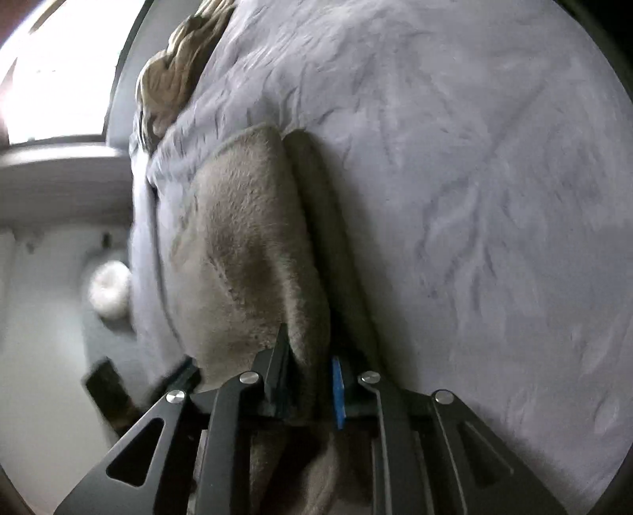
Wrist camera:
> For this image, is the spot at pixel (x=460, y=159) less than 0.04 meters away from the camera?
no
> Say the depth of the spot at pixel (x=319, y=212).
The spot at pixel (x=319, y=212) sits about 0.118 meters away.
> Which sits further from the lens, the pale lilac bedspread near (x=474, y=198) or the spot at pixel (x=254, y=113)?
The spot at pixel (x=254, y=113) is further away.
> Need depth of the spot at pixel (x=433, y=347) from the camera.
It's roughly 0.085 meters from the lens.
> What is the Euclidean distance between the pale lilac bedspread near (x=474, y=198) and the spot at pixel (x=332, y=180)?
Around 0.070 meters.
> Not the pixel distance, the real one: how far is the spot at pixel (x=319, y=212) from the spot at pixel (x=248, y=72)?
The distance is about 0.162 meters.
> Let me know the depth of the spot at pixel (x=235, y=90).
Around 0.173 meters.
> Check whether the distance from the camera to the spot at pixel (x=332, y=180) exceeds 0.05 meters.
yes
